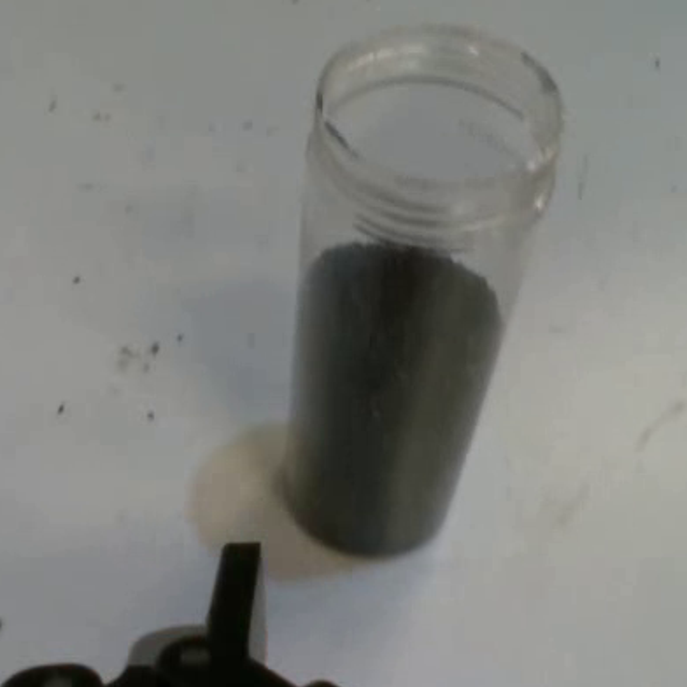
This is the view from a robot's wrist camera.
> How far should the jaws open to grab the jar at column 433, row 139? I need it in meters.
The jar at column 433, row 139: about 0.059 m.
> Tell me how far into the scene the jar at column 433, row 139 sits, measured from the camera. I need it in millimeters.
I'd estimate 291 mm.
